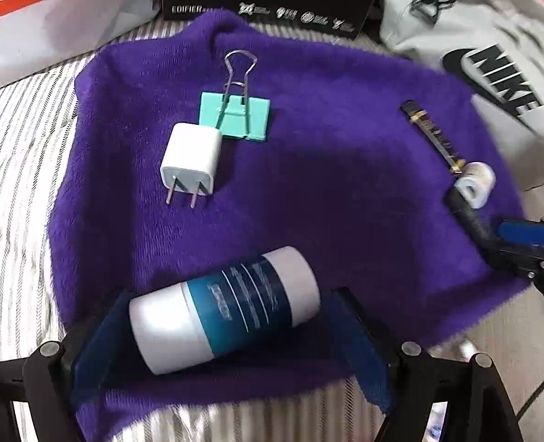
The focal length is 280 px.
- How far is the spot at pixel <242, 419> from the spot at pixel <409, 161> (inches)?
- 8.2 in
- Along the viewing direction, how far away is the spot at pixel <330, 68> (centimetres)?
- 19.7 cm
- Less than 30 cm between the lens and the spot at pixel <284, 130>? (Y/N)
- Y
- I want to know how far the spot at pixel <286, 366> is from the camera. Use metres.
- 0.128 m
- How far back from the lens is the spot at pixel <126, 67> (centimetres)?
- 14.8 cm
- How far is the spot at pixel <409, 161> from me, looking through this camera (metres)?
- 0.202 m
